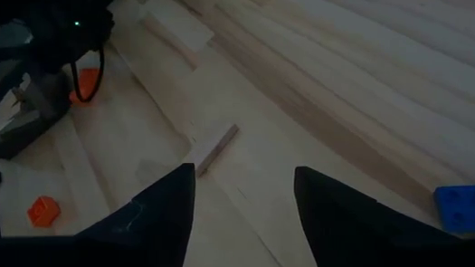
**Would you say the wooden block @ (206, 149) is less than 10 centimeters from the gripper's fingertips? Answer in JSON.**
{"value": false}

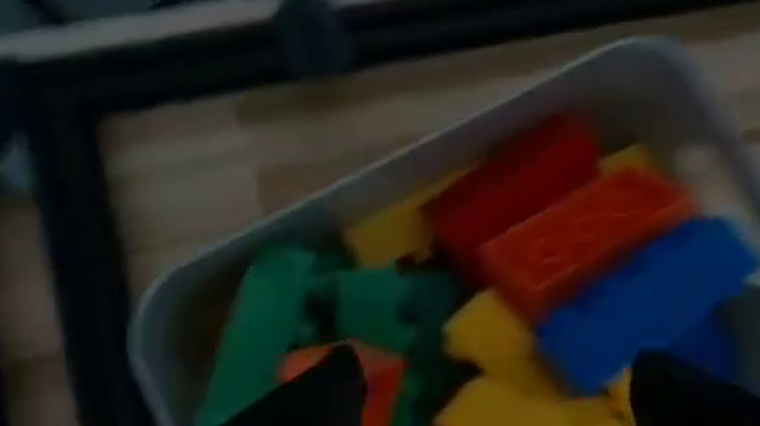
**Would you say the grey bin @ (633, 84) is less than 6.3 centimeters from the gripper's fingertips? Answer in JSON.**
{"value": false}

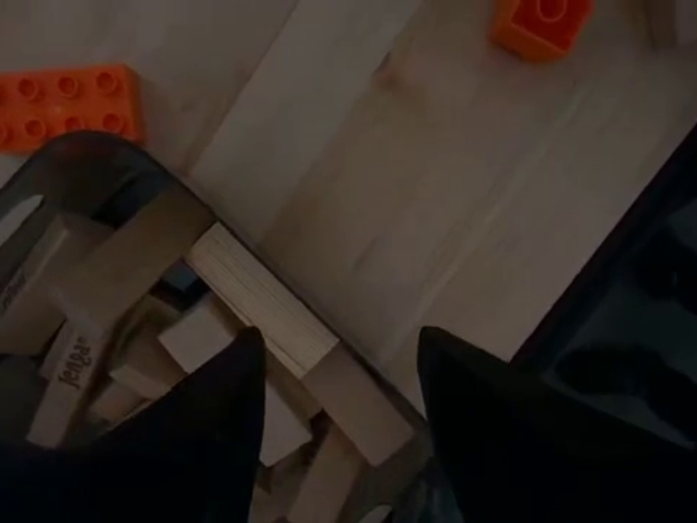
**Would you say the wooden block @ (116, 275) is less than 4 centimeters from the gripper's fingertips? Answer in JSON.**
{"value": false}

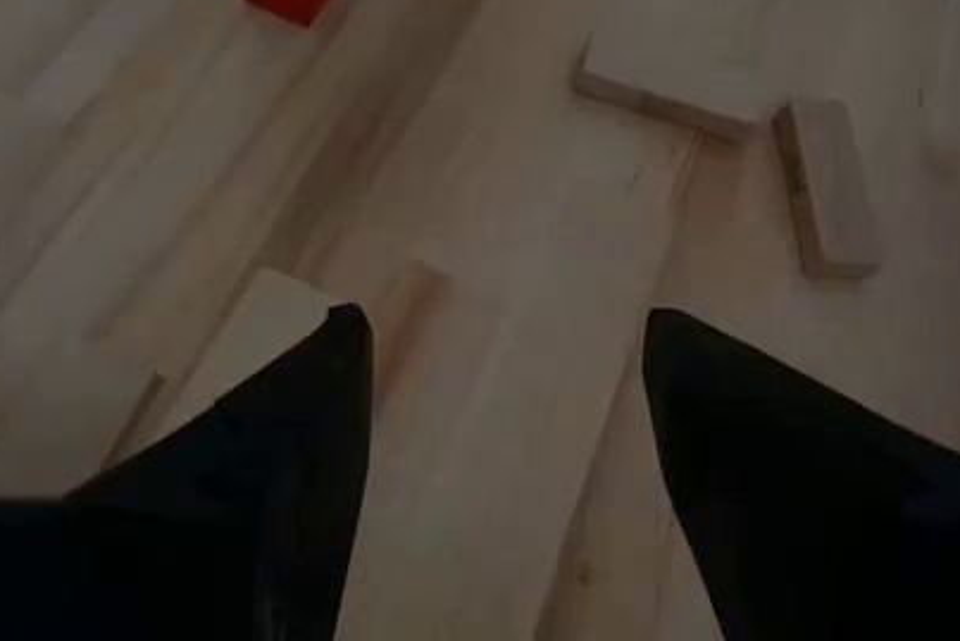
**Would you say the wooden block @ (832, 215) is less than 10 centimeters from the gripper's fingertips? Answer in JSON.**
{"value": false}

